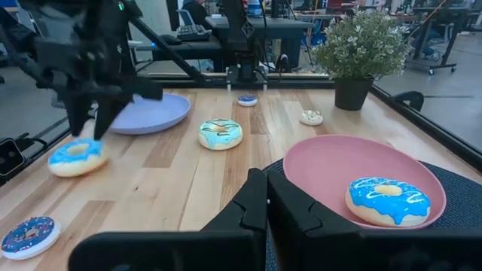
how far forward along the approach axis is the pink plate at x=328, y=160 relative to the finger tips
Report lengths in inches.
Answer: 9.7 in ahead.
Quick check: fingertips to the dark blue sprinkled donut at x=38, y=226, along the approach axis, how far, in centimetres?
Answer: About 11.1 cm along the axis.
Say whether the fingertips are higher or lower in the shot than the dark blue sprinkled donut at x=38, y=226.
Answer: In the shot, the fingertips appear higher than the dark blue sprinkled donut at x=38, y=226.
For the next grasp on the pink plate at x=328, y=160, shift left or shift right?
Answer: My answer: right.
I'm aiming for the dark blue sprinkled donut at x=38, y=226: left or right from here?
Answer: I'd say left.
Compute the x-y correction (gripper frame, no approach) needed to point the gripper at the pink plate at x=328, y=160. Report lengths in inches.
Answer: Move 4.9 in to the right and 4.4 in down.
